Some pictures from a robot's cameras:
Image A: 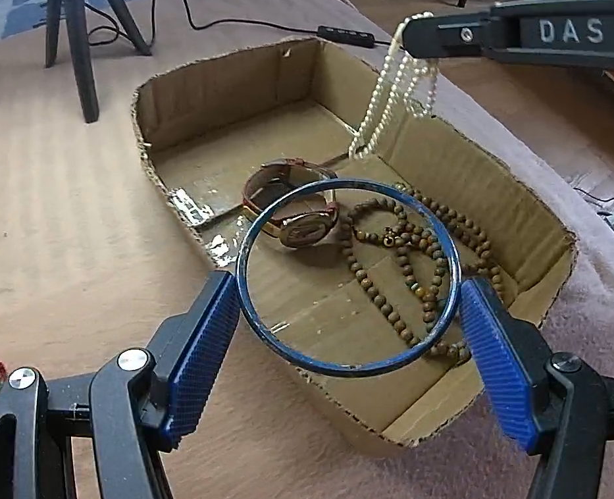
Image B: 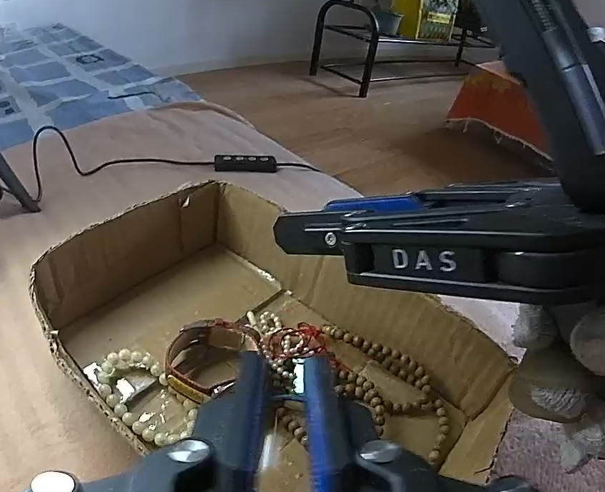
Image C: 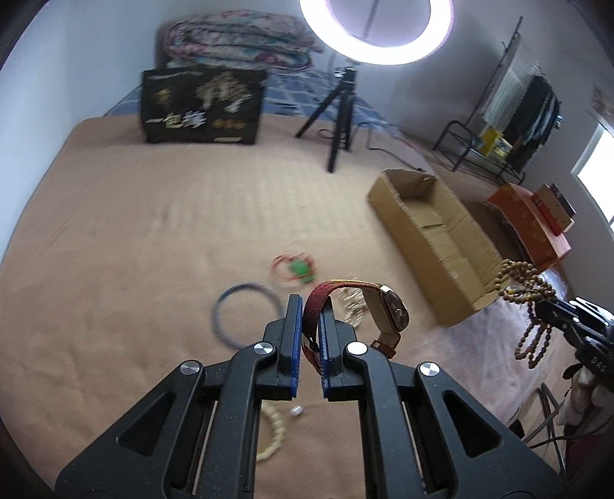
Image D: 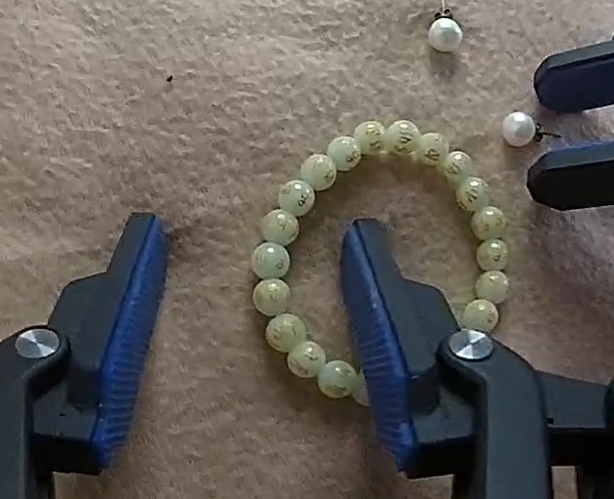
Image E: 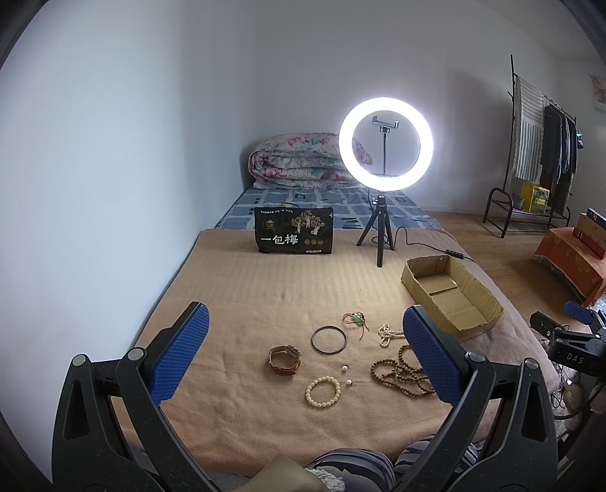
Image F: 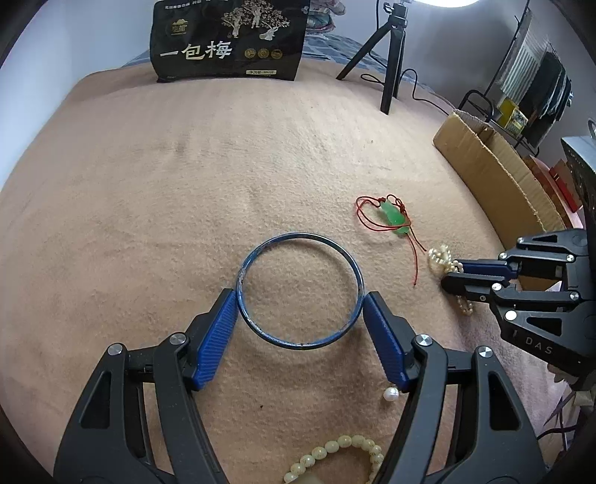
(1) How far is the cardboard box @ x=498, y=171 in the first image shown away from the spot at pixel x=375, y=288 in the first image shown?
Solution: approx. 0.108 m
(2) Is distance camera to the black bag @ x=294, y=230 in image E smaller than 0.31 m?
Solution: no
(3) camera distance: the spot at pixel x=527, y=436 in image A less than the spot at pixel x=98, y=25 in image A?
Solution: yes
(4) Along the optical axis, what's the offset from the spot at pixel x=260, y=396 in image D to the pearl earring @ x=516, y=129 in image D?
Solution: approx. 0.021 m
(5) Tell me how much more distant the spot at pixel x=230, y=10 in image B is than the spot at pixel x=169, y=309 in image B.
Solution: approx. 1.426 m
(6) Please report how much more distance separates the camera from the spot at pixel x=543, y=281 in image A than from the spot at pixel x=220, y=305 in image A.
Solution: approx. 0.117 m
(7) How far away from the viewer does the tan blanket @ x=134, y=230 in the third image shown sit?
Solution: approx. 0.239 m
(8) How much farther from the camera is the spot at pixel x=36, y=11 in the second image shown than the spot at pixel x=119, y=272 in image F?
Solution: 1.057 m
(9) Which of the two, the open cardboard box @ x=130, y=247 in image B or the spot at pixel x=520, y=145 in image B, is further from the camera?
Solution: the spot at pixel x=520, y=145 in image B
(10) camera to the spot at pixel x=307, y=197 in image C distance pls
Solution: approx. 0.361 m
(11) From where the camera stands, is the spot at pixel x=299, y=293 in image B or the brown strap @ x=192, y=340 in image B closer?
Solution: the brown strap @ x=192, y=340 in image B
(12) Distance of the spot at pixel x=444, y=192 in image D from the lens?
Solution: approx. 0.135 m
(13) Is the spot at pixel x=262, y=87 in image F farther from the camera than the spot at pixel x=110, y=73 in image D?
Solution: yes
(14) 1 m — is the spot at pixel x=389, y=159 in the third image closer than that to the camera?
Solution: yes
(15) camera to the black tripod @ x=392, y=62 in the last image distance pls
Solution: approx. 0.263 m
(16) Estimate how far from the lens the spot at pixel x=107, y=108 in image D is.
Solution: approx. 0.126 m
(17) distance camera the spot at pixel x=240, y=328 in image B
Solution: approx. 0.268 m
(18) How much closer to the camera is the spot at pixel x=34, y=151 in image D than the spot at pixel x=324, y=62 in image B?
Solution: 1.981 m
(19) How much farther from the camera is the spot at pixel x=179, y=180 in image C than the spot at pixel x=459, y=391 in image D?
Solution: 0.229 m
